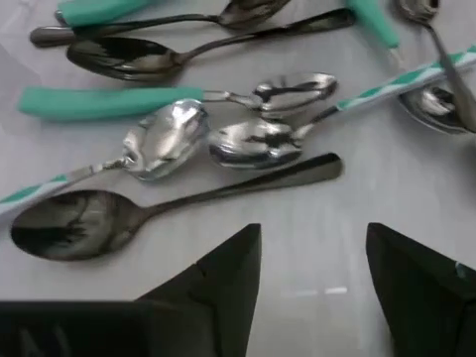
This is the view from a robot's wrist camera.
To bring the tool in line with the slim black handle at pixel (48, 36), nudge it left.
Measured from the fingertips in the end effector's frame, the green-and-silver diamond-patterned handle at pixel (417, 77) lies 3 inches to the right, 2 inches up and 5 inches forward.
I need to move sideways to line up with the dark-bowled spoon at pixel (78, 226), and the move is 4 inches to the left.
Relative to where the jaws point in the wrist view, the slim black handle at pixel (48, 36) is 3 inches up.
